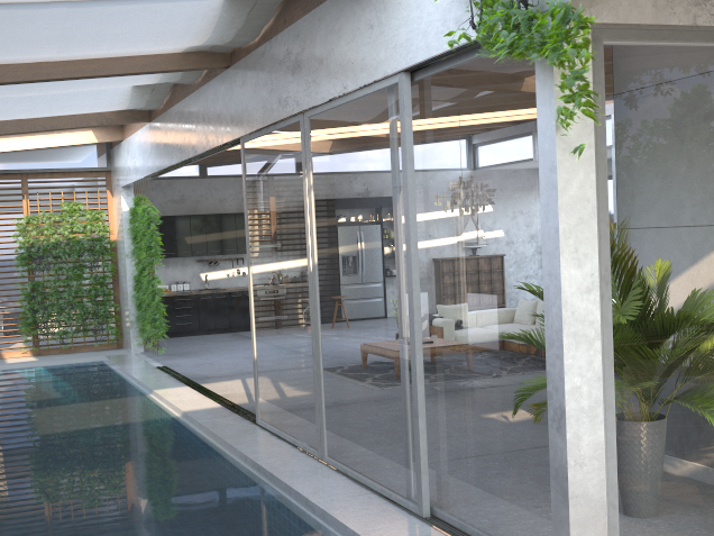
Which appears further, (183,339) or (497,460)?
(183,339)

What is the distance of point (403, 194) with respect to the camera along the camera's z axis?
6.11 metres

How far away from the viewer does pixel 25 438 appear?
9615 millimetres

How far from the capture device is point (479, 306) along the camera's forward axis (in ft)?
18.0

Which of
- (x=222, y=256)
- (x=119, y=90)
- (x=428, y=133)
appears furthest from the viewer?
(x=222, y=256)

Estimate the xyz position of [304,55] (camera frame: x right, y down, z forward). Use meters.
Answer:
(-0.40, -1.60, 7.59)

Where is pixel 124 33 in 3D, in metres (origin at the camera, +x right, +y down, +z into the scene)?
(-1.88, -1.89, 8.04)

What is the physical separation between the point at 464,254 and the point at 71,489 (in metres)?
3.80

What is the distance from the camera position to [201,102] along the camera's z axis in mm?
10718

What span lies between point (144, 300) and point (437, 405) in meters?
10.6

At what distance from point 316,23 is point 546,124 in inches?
124

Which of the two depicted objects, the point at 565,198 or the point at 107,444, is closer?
the point at 565,198

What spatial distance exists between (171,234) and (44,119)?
5988mm

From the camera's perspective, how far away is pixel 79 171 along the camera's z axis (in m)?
16.9

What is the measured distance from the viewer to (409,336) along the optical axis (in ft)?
20.2

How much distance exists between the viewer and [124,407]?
11.2m

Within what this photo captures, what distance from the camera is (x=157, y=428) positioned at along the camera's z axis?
9.84m

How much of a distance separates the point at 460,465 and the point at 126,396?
7158 mm

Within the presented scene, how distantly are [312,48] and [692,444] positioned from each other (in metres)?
4.03

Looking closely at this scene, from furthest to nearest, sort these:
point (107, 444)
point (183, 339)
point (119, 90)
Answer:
point (183, 339) → point (119, 90) → point (107, 444)

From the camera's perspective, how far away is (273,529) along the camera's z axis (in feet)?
20.4

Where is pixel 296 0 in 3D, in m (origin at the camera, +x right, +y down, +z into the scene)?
(-0.47, -2.06, 7.74)

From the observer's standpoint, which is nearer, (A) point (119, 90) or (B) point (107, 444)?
(B) point (107, 444)
